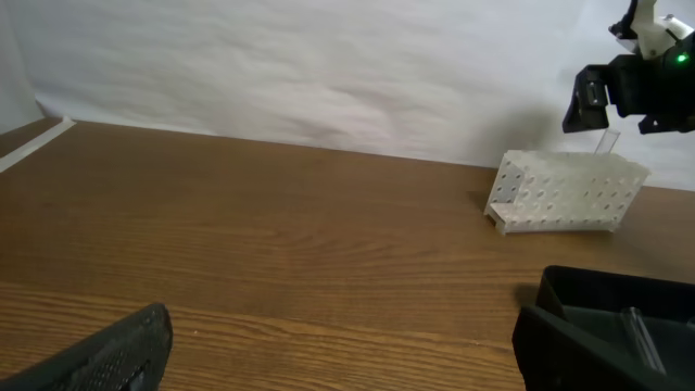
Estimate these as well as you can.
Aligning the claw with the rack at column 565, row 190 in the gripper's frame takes 0.259m right and 0.114m down.
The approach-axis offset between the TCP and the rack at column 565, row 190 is 0.340m.
